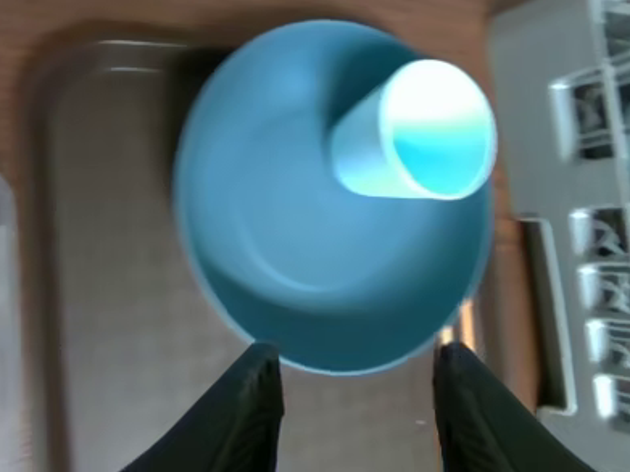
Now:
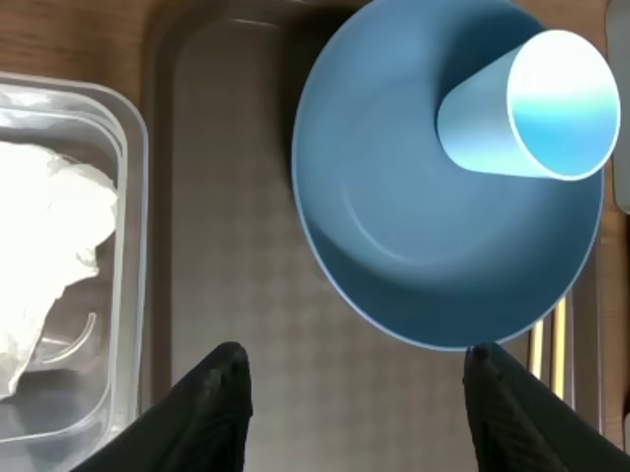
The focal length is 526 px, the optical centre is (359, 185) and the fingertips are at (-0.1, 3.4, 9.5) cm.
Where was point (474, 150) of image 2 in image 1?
[365, 176]
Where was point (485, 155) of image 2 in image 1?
[375, 181]
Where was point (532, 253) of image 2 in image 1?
[430, 269]
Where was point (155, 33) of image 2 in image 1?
[27, 86]
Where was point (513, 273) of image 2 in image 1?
[413, 290]
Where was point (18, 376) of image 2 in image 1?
out of view
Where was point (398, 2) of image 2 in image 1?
[275, 41]
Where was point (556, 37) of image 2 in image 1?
[425, 66]
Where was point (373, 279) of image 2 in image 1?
[277, 310]
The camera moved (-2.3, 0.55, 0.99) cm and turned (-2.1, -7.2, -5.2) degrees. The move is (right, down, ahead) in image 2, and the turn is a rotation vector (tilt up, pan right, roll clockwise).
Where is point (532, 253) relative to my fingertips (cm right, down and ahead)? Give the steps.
Same point in image 1: (430, 269)
Lens distortion: small
Corrected for the turn = (430, 269) rotated by (2.1, 7.2, 5.2) degrees = (491, 260)
Disparity in x = 491 − 532 = -41 px
Pixels from centre = 491 − 359 = 132 px
Depth = (focal length × move right − pixels from centre × move ahead) / disparity = (526 × (-2.3) − 132 × 0.99) / (-41) = (-1209.8 − 130.68) / (-41) = -1340.48 / (-41) = 32.7 cm
Right of the camera = (x − centre x) × depth / focal length = (532 − 359) × 32.7 / 526 = 10.8 cm
Down from the camera = (y − centre y) × depth / focal length = (253 − 185) × 32.7 / 526 = 4.2 cm
Offset = (right, down, depth) − fingertips = (10.8, 4.2, 32.7) − (-0.1, 3.4, 9.5) = (10.9, 0.8, 23.2) cm
Is that point where the fingertips would close? no
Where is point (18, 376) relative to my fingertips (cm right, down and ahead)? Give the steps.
Same point in image 1: out of view, so can't triangulate
Depth by eye ≈ 22.1 cm
Right of the camera ≈ -14.6 cm
Down from the camera ≈ 8.2 cm
Offset = (right, down, depth) − fingertips = (-14.6, 8.2, 22.1) − (-0.1, 3.4, 9.5) = (-14.5, 4.8, 12.6) cm
Is that point where the fingertips would close? no
